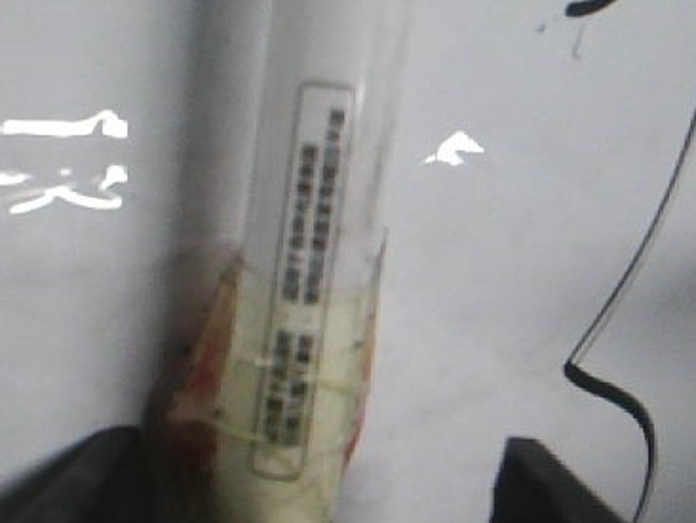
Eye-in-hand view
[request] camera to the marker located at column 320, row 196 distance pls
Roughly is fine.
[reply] I'd say 0.10 meters.
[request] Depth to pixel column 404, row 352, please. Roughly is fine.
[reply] 0.14 meters.
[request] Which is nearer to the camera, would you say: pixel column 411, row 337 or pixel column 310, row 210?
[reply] Pixel column 310, row 210, I think.
